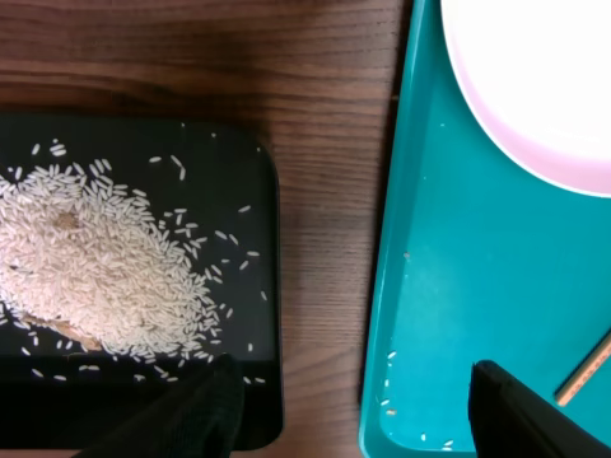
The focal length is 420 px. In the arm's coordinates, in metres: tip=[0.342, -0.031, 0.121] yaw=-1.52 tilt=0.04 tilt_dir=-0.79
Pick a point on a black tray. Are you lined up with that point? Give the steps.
Black tray: at (18, 411)
Going straight down, the gripper lands at: (349, 192)
Offset right in the picture ≈ -0.195 m
Offset up in the picture ≈ -0.130 m
Picture right, in the arm's axes = (cos(yaw), sin(yaw)) = (cos(-1.52), sin(-1.52)) = (0.051, -0.999)
Picture up, in the arm's axes = (-sin(yaw), cos(yaw)) = (0.999, 0.051)
Move = offset right × picture right + offset up × picture up = -0.195 × (0.051, -0.999) + (-0.130) × (0.999, 0.051) = (-0.140, 0.188) m
Target = tip + move = (0.342, -0.031) + (-0.140, 0.188) = (0.202, 0.157) m
Length of the move = √((-0.140)² + 0.188²) = 0.234 m
Lined up (within 0.02 m)? 0.234 ≥ 0.02, so no
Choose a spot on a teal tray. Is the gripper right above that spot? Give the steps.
Teal tray: at (522, 260)
Going straight down, the gripper lands at: (349, 192)
Offset right in the picture ≈ 0.097 m
Offset up in the picture ≈ -0.038 m
Picture right, in the arm's axes = (cos(yaw), sin(yaw)) = (cos(-1.52), sin(-1.52)) = (0.051, -0.999)
Picture up, in the arm's axes = (-sin(yaw), cos(yaw)) = (0.999, 0.051)
Move = offset right × picture right + offset up × picture up = 0.097 × (0.051, -0.999) + (-0.038) × (0.999, 0.051) = (-0.033, -0.099) m
Target = tip + move = (0.342, -0.031) + (-0.033, -0.099) = (0.309, -0.130) m
Length of the move = √((-0.033)² + (-0.099)²) = 0.104 m
Lined up (within 0.02 m)? 0.104 ≥ 0.02, so no
